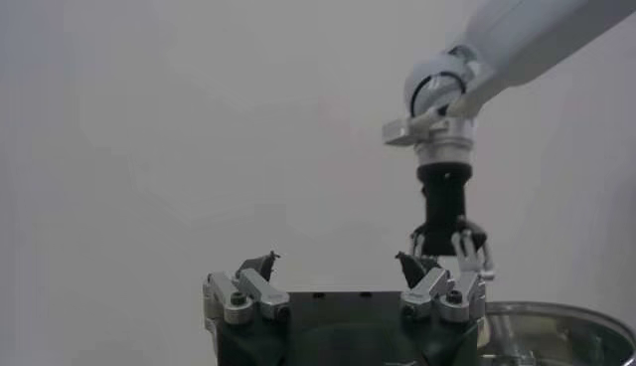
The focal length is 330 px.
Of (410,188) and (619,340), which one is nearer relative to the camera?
(619,340)

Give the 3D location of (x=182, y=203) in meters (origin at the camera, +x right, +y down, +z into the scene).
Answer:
(-0.274, 0.038, 0.650)

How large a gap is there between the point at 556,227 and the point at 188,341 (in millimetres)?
839

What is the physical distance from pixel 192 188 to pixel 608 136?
98.4 cm

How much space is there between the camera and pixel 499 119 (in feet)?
2.499

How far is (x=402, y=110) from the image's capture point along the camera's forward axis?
72.2cm

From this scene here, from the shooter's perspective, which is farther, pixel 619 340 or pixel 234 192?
pixel 234 192

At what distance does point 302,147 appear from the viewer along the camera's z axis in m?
0.689

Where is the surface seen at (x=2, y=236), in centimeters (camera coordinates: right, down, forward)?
(-58.7, 9.6, 60.0)

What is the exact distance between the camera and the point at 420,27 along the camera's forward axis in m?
0.732

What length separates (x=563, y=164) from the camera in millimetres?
772

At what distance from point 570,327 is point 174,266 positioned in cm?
64.8

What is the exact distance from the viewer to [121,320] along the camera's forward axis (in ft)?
2.055

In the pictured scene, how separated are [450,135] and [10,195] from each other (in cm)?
76.8

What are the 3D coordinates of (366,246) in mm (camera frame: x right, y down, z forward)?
(99, 131, 696)

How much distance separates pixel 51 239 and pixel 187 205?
25.5cm

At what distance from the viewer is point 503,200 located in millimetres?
744

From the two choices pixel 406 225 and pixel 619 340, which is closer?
pixel 619 340

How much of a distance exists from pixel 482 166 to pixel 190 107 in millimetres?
651

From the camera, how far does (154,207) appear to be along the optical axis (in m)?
0.642

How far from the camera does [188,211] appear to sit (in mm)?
651
